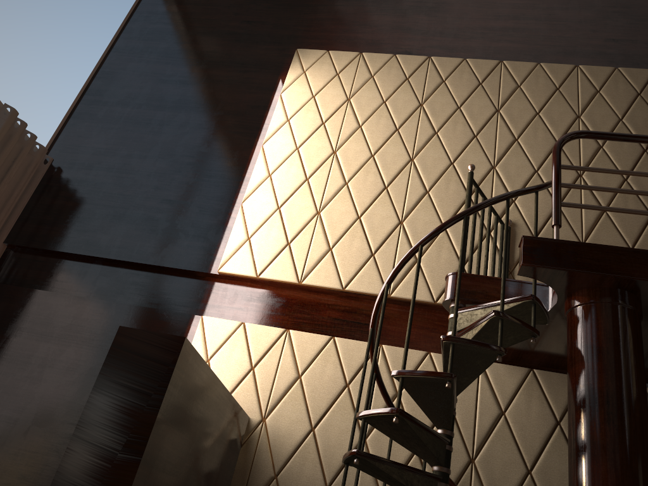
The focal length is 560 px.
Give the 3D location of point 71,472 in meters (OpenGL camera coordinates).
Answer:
(-0.93, -0.85, -2.07)

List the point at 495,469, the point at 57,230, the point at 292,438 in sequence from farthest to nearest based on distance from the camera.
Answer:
1. the point at 57,230
2. the point at 292,438
3. the point at 495,469

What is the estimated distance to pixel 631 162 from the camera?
13.3 feet

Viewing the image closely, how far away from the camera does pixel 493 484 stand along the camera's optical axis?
9.87 feet

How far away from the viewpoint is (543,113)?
172 inches

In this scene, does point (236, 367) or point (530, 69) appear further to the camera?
point (530, 69)

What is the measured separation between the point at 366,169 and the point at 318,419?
1.90 meters

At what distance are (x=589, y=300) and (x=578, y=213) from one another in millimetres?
1519

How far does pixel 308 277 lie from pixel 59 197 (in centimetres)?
220

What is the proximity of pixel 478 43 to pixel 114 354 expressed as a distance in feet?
13.4

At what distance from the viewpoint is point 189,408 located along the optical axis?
2446 mm

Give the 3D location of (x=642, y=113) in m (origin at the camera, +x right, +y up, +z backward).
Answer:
(2.43, 0.99, -4.28)

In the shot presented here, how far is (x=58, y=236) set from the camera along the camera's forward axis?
4258mm

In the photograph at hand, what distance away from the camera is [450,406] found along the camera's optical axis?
2496 mm

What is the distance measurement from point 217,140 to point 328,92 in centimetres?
103

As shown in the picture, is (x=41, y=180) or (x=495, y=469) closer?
(x=495, y=469)

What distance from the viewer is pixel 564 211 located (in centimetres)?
389

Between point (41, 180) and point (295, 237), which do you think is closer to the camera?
point (295, 237)

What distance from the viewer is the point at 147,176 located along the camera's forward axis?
14.8ft

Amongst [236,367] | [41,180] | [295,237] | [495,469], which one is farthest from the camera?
[41,180]

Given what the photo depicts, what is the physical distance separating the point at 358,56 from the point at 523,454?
11.4 ft

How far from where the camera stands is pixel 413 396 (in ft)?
8.31

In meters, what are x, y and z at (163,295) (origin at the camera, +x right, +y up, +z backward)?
(-1.13, -0.37, -3.97)
